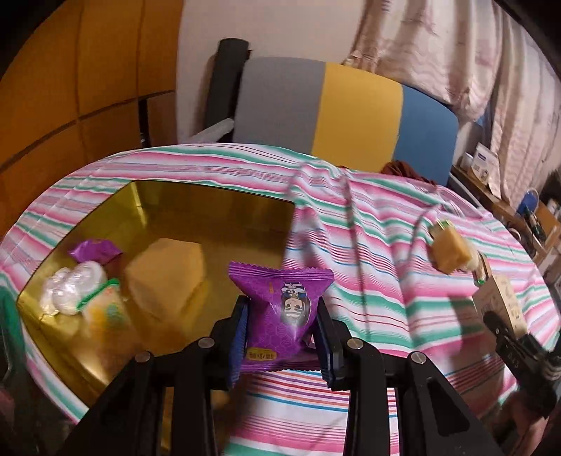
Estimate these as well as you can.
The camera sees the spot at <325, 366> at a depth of 0.071 m.
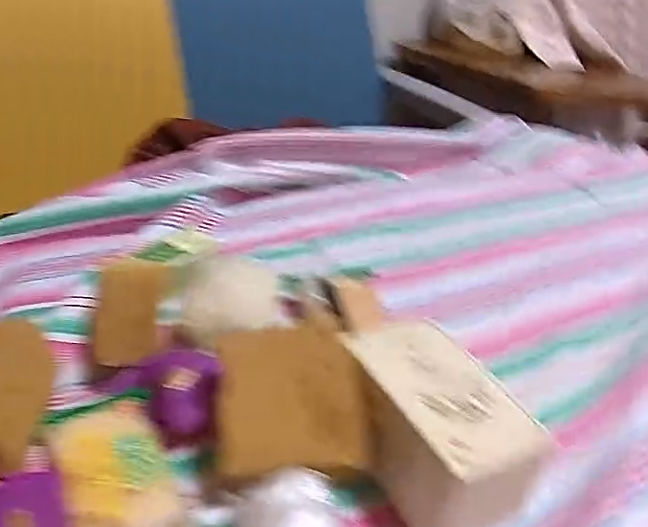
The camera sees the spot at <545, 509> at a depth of 0.236 m.
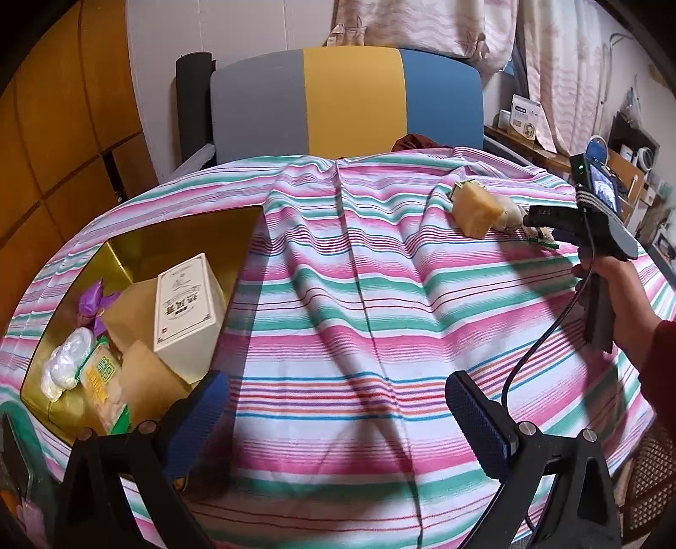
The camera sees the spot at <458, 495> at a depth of 0.115 m.
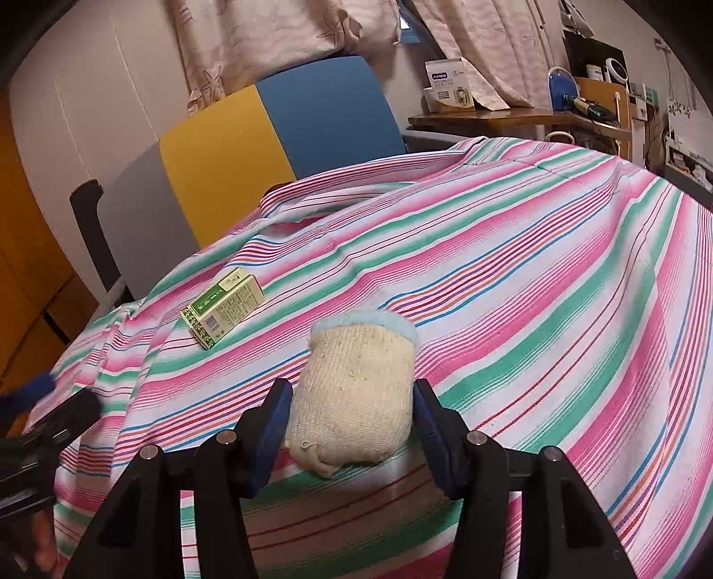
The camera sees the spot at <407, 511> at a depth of 0.090 m.
